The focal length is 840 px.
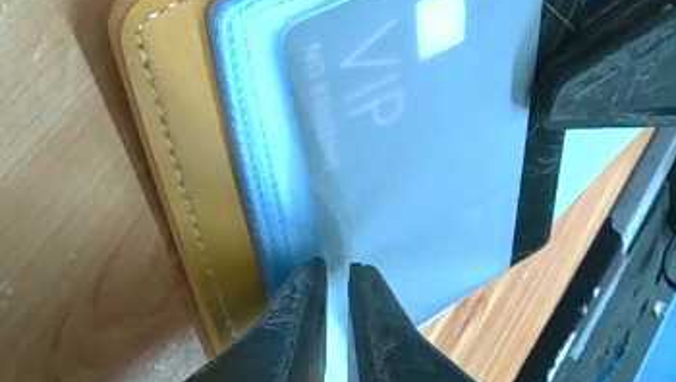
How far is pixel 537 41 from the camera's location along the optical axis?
0.483ft

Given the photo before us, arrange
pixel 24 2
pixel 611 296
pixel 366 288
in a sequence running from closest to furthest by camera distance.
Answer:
1. pixel 24 2
2. pixel 366 288
3. pixel 611 296

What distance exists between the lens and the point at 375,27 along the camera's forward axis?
4.95 inches

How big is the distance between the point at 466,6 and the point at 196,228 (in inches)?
2.18

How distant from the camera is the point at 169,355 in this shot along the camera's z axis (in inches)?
5.31

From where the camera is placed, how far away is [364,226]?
150mm

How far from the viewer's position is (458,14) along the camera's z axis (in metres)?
0.134

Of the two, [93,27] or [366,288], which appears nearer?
[93,27]

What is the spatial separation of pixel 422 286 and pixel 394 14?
0.065 metres

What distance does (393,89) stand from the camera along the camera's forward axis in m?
0.135

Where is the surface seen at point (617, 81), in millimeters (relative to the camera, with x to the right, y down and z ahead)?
(49, -19, 145)

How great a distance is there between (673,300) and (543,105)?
1.173 ft

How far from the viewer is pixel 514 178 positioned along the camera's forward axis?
16.9cm

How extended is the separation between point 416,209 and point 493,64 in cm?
3.0

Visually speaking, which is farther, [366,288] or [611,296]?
[611,296]

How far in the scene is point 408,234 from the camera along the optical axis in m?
0.159

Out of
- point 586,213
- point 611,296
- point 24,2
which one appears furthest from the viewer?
point 611,296

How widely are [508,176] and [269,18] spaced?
7.3 cm

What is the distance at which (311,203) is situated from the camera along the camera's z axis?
0.138 m

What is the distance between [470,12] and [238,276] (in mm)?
57

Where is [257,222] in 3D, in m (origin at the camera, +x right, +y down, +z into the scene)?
(-0.013, 0.005, 0.131)

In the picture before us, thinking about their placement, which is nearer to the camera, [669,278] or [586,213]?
[586,213]

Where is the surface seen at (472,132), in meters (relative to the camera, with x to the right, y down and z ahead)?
(0.024, -0.011, 0.152)
